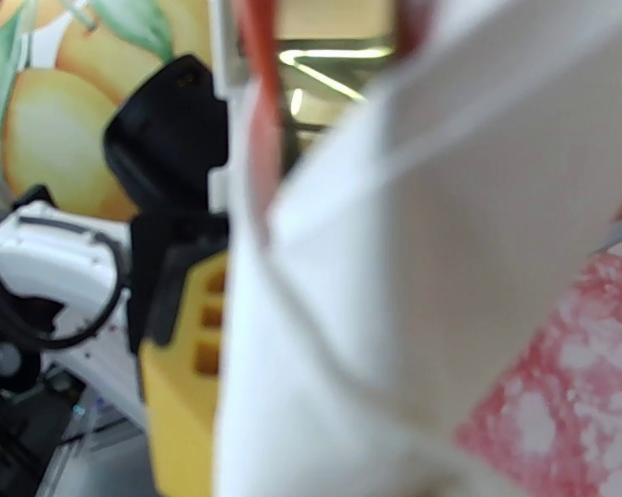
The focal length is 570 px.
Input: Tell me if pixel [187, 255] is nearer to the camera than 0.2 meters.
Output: yes
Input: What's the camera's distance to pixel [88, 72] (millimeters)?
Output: I'd estimate 636 millimeters.
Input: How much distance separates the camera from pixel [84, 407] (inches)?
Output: Somewhere near 41.6 inches.
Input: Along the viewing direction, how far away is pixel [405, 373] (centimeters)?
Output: Depth: 4.5 centimeters.
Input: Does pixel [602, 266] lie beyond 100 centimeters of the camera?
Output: no
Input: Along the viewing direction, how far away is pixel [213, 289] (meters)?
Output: It's roughly 0.124 meters from the lens.
